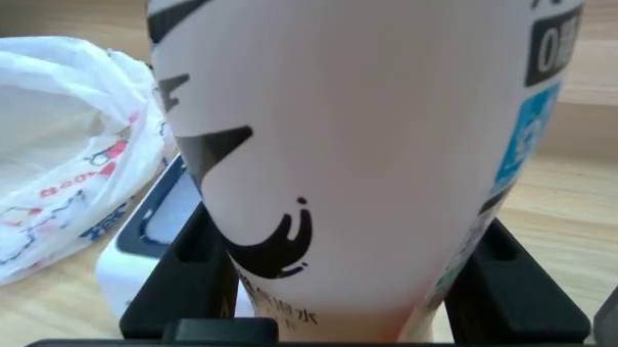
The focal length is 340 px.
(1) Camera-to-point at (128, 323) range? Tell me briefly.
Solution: Maybe 0.065 meters.
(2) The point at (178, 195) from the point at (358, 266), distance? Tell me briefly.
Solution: Somewhere around 0.176 meters.
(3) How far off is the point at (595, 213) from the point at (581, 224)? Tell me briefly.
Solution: That's roughly 0.019 meters.
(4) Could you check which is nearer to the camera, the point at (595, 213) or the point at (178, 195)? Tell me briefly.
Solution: The nearer one is the point at (178, 195).
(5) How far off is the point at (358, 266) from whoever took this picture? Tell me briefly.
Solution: Estimated at 0.061 meters.
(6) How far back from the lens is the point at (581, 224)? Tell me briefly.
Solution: 0.252 meters from the camera.
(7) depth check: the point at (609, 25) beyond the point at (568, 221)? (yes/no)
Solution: Yes.
